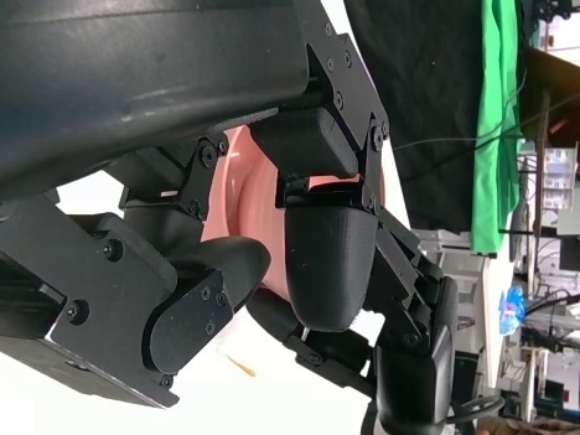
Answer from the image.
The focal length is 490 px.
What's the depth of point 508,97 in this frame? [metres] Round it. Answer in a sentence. Relative to the camera, point 508,97 sits at a depth of 0.98 m.
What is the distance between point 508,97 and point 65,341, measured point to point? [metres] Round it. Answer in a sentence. As the crow flies, point 508,97 to point 65,341 is 1.06 m.
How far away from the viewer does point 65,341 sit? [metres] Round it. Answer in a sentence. In camera coordinates, point 65,341 has a depth of 0.08 m.
